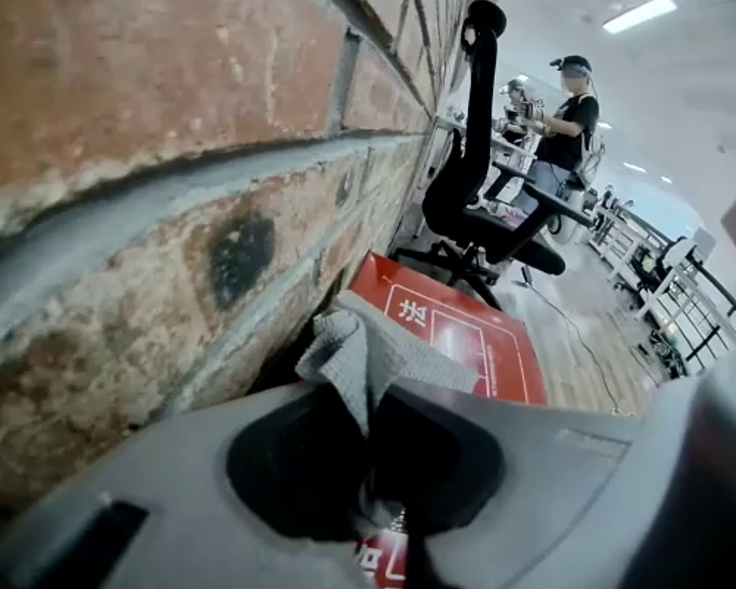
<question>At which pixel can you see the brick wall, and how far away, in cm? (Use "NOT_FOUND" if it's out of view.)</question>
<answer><170, 114>, 2 cm</answer>
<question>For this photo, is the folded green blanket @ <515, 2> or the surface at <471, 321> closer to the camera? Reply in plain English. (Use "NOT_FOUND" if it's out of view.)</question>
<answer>NOT_FOUND</answer>
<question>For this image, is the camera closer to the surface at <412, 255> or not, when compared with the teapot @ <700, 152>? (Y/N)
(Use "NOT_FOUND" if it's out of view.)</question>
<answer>NOT_FOUND</answer>
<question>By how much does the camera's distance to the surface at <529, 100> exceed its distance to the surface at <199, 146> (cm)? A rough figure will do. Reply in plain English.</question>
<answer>The surface at <529, 100> is farther from the camera than the surface at <199, 146> by 155 cm.</answer>
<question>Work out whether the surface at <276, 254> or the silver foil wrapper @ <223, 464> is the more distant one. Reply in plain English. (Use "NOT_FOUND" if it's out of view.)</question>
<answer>NOT_FOUND</answer>
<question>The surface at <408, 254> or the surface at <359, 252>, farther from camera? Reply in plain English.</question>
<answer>Between the surface at <408, 254> and the surface at <359, 252>, the more distant from the lens is the surface at <408, 254>.</answer>
